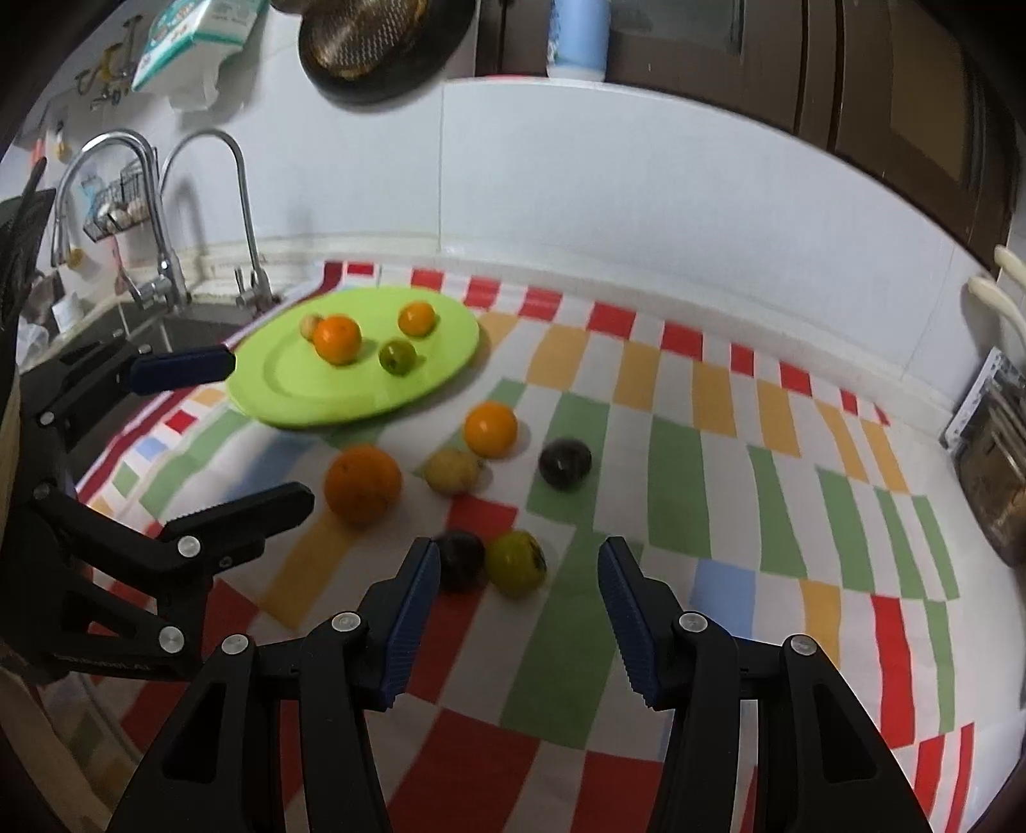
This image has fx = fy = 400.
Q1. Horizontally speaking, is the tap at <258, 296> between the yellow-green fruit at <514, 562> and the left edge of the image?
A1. Yes.

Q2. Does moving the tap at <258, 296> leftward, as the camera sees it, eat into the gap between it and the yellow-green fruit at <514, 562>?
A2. No.

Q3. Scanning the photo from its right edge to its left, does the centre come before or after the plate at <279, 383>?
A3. Before.

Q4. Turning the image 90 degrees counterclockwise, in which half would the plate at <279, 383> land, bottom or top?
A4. Bottom.

